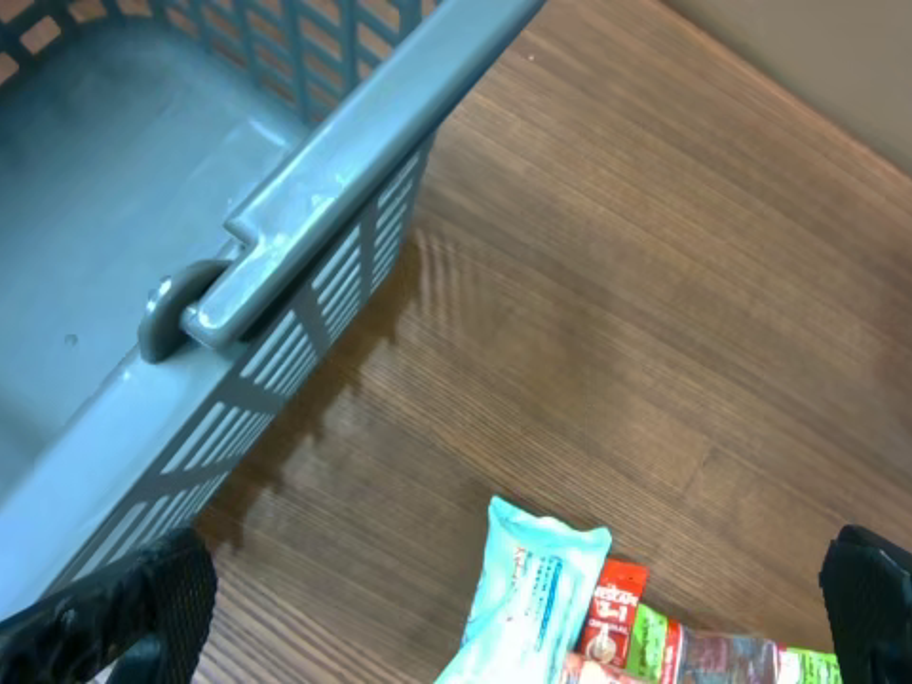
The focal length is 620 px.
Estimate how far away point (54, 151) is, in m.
0.36
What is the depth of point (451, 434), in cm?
38.9
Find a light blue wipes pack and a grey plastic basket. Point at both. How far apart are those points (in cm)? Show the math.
Light blue wipes pack: pixel (544, 559), depth ≈ 36.9 cm
Grey plastic basket: pixel (143, 130), depth ≈ 36.9 cm
Gap in the image plane ≈ 35.4 cm
Depth gap = 36.9 - 36.9 = 0.0 cm
Straight-line distance = √(gap in the image plane² + depth gap²) = √(35.4² + 0.0²) = 35.4 cm
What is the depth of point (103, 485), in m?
0.14
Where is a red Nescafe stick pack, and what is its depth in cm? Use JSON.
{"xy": [624, 576], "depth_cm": 38.4}
